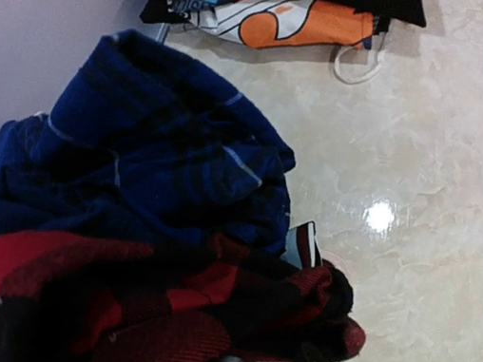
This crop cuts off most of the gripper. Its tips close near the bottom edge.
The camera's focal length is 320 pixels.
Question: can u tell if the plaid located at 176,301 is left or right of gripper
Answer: Left.

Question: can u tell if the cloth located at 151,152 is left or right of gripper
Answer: Left.

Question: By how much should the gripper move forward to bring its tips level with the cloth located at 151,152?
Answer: 0.08 m.

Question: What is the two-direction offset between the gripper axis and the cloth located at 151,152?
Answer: Left: 0.04 m and up: 0.04 m.

